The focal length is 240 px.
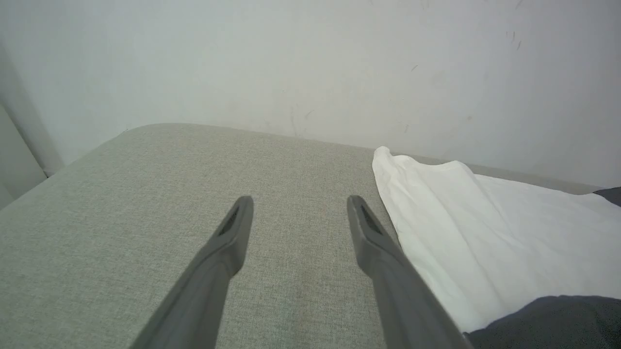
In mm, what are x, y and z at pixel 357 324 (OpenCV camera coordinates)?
(35, 113, 169)

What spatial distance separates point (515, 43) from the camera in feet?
1.42

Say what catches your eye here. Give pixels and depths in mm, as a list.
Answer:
- white hem (436,214): 267 mm
- pale wall (310,63): 491 mm

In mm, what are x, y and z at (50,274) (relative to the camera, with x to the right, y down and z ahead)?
(-214, 89, 184)

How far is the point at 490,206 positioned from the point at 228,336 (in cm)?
31.0

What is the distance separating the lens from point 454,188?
0.32 meters

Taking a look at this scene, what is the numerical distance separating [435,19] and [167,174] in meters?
0.51

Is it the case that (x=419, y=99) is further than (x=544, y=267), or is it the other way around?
(x=419, y=99)

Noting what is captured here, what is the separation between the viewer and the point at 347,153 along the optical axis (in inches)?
15.20

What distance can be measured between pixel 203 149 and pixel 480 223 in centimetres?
37.4

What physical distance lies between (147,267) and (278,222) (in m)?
0.12

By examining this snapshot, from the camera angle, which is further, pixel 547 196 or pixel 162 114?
pixel 162 114

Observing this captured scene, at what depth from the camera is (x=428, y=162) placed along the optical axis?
39.4 cm

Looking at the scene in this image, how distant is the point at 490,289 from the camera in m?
0.19

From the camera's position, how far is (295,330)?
16.4cm

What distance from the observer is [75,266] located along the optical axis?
0.19m

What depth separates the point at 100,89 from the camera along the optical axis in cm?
57.2

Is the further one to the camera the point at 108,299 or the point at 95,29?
the point at 95,29
